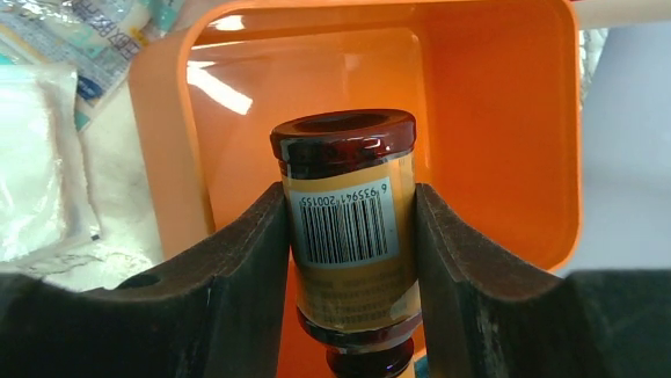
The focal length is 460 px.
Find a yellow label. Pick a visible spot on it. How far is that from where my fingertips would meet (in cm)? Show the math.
Where the fingertips would meet: pixel (355, 192), depth: about 14.9 cm
Yellow label: pixel (354, 217), depth: about 12.0 cm
Forward = object depth - fingertip depth = 12.0 - 14.9 = -2.9 cm
Right of the fingertips: about 0.1 cm
Down from the fingertips: about 0.3 cm
Distance = sqrt(forward^2 + right^2 + down^2) = sqrt((-2.9)^2 + 0.1^2 + 0.3^2) = 2.9 cm
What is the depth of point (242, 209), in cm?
27.6
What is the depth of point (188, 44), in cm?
13.1
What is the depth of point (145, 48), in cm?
21.4
